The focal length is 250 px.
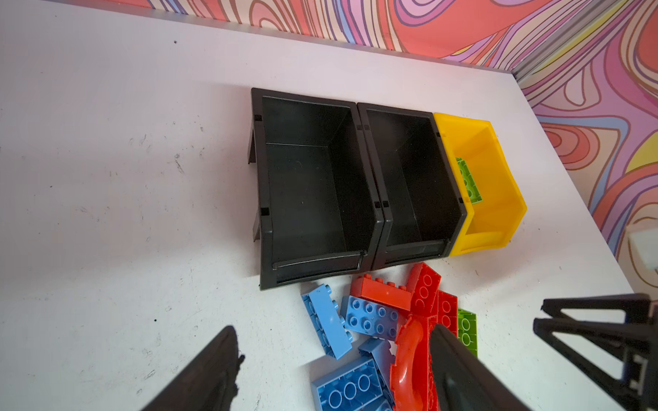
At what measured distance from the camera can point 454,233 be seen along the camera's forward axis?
306 mm

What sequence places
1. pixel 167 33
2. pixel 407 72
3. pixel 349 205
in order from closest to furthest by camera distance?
pixel 349 205 < pixel 167 33 < pixel 407 72

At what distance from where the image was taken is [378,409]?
0.806 ft

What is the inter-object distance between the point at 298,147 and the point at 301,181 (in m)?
0.047

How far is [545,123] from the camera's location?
655mm

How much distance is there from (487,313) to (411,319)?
0.161 m

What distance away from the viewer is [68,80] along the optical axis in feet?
0.872

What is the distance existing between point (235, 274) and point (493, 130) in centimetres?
41.9

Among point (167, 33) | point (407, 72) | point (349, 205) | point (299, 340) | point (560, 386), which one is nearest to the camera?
point (299, 340)

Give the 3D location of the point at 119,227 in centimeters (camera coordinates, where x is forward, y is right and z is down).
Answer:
(23.6, -19.8, 1.9)

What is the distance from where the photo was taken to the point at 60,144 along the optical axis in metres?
0.243

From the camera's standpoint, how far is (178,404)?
62 millimetres

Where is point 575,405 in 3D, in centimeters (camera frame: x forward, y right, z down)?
(34.9, 35.3, 26.8)

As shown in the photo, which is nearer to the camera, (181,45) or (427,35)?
(181,45)

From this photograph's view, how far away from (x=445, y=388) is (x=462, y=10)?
2.067 ft

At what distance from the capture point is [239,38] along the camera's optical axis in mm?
367

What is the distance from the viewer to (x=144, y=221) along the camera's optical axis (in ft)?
0.803

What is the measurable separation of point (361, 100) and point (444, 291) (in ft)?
0.999

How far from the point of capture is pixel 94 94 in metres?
0.269

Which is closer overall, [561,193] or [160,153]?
[160,153]

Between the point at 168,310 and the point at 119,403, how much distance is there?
6.6cm

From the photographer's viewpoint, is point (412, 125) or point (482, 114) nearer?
point (412, 125)

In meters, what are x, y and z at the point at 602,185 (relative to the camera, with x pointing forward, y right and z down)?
(0.568, 0.648, -0.044)
